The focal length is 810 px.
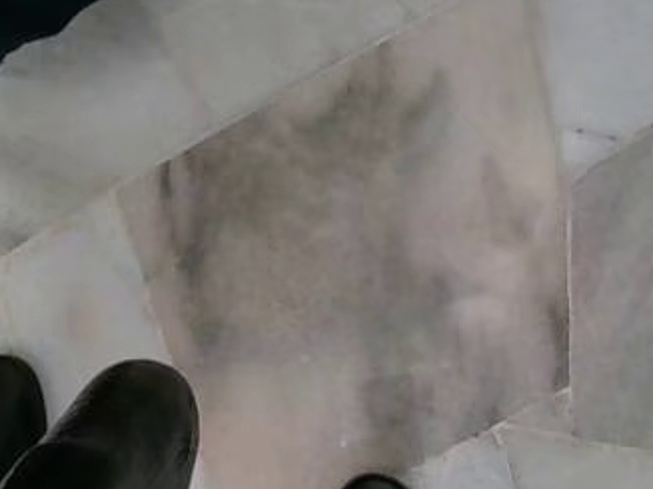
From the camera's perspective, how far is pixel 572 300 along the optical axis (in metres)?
0.629

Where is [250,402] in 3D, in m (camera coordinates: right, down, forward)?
(-0.061, 0.127, 0.639)

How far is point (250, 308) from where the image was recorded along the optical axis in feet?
2.134

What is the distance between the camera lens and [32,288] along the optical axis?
0.668m

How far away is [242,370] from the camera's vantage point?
2.111 feet

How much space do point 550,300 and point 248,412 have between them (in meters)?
0.255

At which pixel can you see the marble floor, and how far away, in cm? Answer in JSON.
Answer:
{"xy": [372, 216], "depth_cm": 65.3}

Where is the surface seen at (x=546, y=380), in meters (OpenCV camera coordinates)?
(0.172, 0.106, 0.620)

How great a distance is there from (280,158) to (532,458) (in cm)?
31.2

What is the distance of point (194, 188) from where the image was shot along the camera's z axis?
0.669m

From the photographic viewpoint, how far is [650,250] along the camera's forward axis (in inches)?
24.80

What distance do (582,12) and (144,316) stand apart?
430 millimetres

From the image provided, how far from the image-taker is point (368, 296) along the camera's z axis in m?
0.643

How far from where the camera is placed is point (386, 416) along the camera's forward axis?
0.628 m

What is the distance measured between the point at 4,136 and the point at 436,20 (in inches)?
14.60
